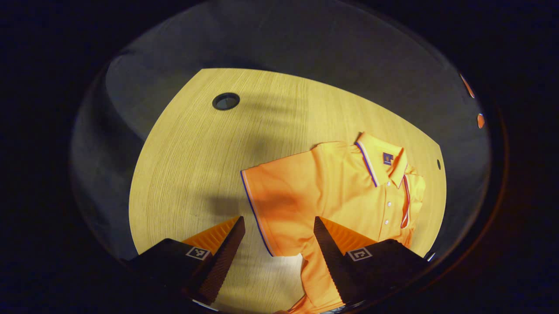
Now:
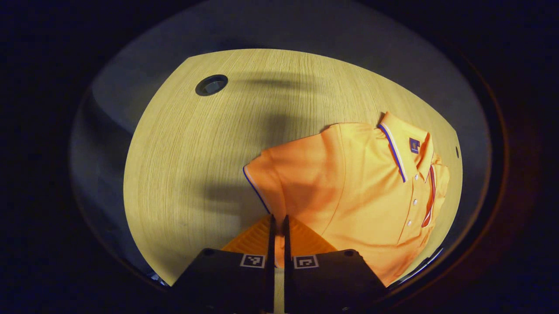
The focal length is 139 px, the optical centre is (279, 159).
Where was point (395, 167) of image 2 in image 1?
[368, 176]
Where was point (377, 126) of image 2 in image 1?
[354, 143]
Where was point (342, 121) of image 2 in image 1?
[326, 140]
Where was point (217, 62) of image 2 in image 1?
[230, 79]
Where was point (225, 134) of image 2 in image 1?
[237, 144]
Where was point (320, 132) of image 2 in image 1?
[310, 150]
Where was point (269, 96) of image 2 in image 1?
[272, 117]
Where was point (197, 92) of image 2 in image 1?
[213, 106]
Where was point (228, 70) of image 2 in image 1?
[239, 89]
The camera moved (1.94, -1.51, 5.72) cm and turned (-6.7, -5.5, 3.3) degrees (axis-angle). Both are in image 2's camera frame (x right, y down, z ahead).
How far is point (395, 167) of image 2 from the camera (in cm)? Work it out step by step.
In image 1: (368, 176)
Lens distortion: too large to triangulate
Estimated depth ≈ 16.1 cm
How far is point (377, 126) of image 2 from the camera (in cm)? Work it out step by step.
In image 1: (354, 143)
Lens distortion: too large to triangulate
Estimated depth ≈ 18.2 cm
